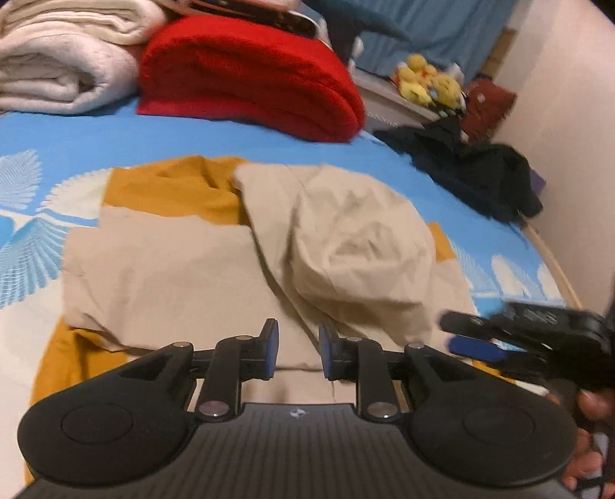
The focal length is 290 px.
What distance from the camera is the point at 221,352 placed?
3.52 inches

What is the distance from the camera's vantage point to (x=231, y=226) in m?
0.318

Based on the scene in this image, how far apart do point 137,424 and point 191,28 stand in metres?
0.652

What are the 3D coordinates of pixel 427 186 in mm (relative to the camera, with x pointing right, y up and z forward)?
(370, 203, 760)

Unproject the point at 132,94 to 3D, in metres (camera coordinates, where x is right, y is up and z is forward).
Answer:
(-0.423, 0.409, 0.543)

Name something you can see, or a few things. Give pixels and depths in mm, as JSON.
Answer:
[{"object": "beige-and-mustard garment", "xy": [162, 261], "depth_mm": 257}, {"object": "blue curtain", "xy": [434, 31], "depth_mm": 1345}, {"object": "folded red blanket", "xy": [246, 77], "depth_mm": 512}]

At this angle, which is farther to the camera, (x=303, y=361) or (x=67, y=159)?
(x=67, y=159)

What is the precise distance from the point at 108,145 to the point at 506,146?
47.47 inches

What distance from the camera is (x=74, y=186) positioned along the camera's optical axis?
1.056 feet

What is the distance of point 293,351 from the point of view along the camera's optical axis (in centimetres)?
25.9

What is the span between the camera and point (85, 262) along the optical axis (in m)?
0.213

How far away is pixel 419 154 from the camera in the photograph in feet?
2.932

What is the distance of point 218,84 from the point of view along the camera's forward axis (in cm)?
52.3

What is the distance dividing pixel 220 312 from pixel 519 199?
1068 mm

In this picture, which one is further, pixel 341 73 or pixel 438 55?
pixel 438 55

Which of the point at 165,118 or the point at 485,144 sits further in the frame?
the point at 485,144

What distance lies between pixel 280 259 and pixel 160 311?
0.130 metres

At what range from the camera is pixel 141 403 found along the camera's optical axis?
5.5 cm
